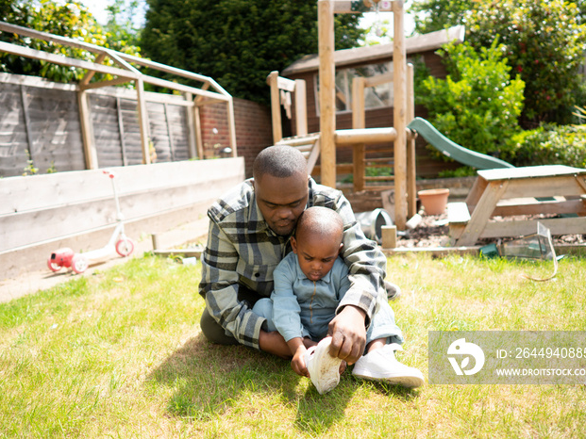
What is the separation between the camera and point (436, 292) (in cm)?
313

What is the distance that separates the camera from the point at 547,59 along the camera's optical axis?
1024 cm

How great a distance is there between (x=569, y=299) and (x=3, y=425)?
10.4ft

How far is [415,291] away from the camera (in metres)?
3.22

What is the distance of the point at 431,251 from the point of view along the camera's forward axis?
4214mm

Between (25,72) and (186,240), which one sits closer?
(186,240)

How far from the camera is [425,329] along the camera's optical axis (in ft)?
8.20

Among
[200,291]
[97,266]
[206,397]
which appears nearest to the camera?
[206,397]

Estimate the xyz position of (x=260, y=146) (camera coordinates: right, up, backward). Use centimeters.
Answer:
(-119, 269, -1568)

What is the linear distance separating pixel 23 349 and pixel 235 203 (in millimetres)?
1577

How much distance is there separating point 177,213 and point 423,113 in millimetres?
7840

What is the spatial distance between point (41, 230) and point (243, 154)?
10.2 meters

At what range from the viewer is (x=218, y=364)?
7.43 ft

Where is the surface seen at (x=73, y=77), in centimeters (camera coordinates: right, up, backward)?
(-413, 267, -790)

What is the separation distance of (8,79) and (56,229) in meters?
3.62

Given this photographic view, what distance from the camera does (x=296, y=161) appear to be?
205cm

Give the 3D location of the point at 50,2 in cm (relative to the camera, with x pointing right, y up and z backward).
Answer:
(-429, 385, -742)

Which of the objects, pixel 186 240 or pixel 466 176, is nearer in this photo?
pixel 186 240

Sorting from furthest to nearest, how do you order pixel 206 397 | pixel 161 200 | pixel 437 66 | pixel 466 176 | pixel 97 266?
1. pixel 437 66
2. pixel 466 176
3. pixel 161 200
4. pixel 97 266
5. pixel 206 397

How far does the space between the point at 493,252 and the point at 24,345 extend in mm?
3793

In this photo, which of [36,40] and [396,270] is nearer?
[396,270]

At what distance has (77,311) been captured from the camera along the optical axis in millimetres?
3214

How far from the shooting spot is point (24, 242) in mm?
4533
